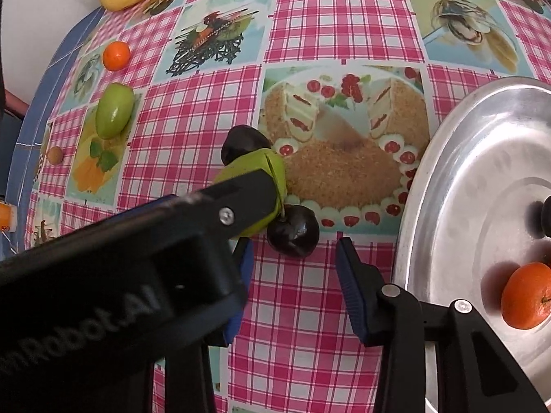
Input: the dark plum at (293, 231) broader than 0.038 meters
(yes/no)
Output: No.
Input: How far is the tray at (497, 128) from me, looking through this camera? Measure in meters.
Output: Approximately 0.119 meters.
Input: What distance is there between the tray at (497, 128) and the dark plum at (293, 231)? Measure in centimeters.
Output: Approximately 14.5 centimeters.
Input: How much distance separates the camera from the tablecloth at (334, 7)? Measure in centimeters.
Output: Approximately 17.9 centimeters.
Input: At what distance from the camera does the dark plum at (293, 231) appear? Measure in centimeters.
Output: Approximately 12.3 centimeters.
